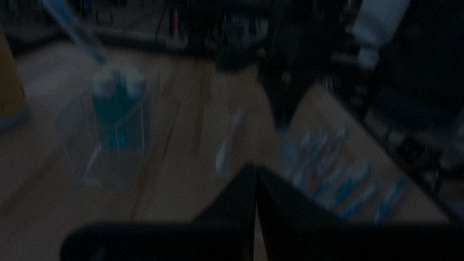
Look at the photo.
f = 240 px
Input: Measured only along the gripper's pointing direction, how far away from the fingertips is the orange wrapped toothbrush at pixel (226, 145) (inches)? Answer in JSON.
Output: {"value_in": 9}
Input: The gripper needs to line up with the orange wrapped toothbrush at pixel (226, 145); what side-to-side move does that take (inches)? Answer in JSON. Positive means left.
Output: {"left_in": 1}
